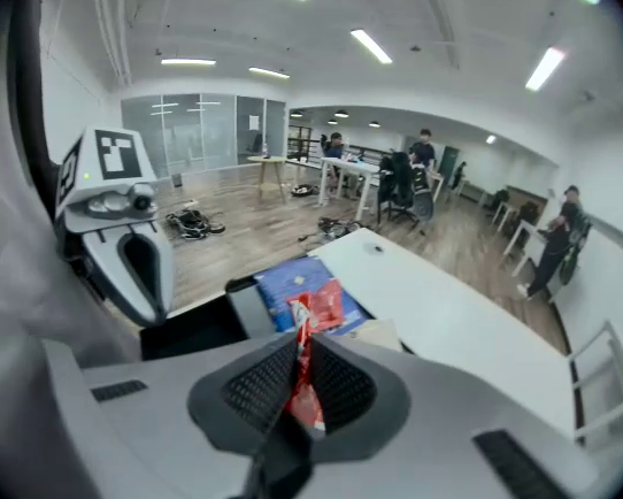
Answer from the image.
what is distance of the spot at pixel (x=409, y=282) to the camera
37.3 cm.
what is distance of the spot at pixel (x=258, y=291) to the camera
21.5 cm.
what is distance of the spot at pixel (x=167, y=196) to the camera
253.5 cm.
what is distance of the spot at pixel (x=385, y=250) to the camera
47.2 cm.
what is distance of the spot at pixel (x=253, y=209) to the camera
234.4 cm.
